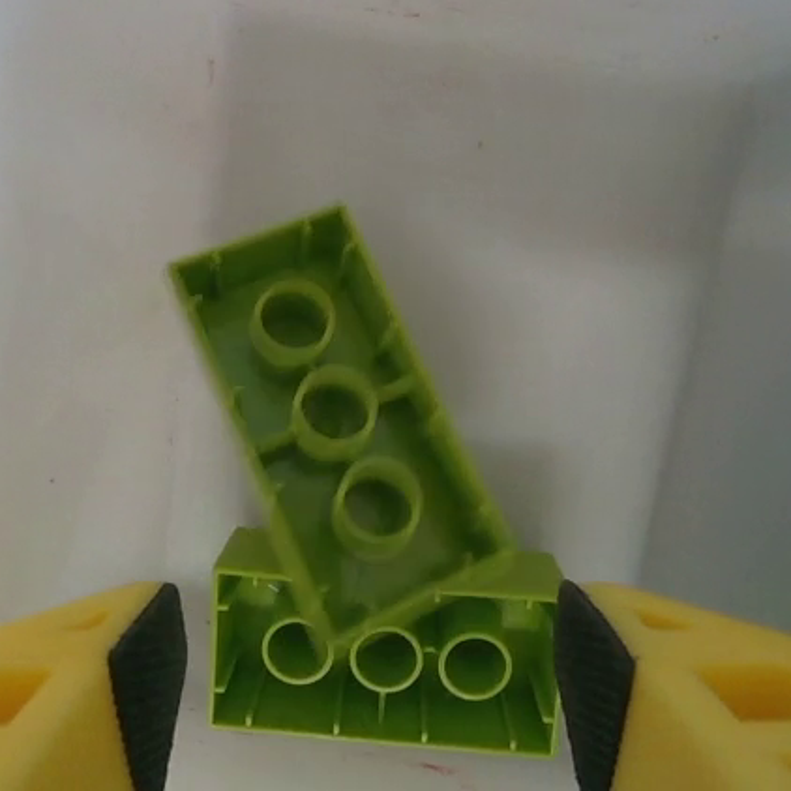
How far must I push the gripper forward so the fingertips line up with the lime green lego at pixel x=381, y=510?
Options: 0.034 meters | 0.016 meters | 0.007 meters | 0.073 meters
0.034 meters
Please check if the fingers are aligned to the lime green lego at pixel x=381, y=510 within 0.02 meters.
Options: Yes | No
Yes
